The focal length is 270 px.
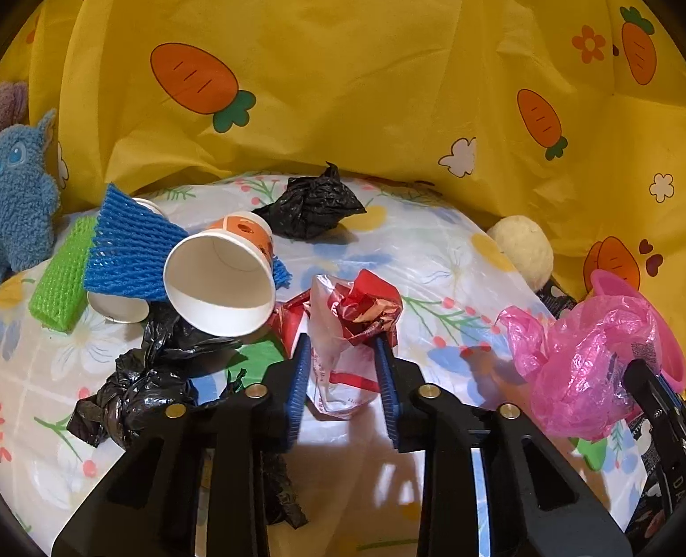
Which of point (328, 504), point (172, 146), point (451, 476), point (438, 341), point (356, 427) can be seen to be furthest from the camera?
point (172, 146)

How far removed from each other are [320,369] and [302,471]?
0.207ft

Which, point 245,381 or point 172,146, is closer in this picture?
point 245,381

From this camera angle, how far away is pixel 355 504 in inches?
4.30

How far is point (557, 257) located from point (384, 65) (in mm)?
549

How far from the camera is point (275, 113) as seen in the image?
0.28m

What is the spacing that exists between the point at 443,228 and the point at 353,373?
255 mm

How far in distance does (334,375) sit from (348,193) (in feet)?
0.62

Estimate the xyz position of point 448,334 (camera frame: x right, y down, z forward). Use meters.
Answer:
(0.091, 0.048, 0.216)

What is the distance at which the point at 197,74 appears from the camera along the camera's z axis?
228 mm

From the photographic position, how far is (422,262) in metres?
0.28

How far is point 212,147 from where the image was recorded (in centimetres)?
30.6

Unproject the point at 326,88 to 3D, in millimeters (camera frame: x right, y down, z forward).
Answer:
(-19, -212, 248)

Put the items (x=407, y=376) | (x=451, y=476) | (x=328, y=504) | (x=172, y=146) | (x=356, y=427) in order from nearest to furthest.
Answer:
(x=451, y=476), (x=407, y=376), (x=328, y=504), (x=356, y=427), (x=172, y=146)

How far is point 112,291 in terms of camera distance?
0.12 metres

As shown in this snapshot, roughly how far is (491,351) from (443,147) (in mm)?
241

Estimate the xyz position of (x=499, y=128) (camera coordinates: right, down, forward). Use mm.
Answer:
(261, -249, 346)

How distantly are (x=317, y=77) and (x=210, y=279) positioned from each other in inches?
9.60

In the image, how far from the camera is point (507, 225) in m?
0.39

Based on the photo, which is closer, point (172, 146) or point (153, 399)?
point (153, 399)

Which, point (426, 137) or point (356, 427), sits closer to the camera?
point (356, 427)

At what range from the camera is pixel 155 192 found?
0.904ft

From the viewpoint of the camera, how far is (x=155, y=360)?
4.61 inches
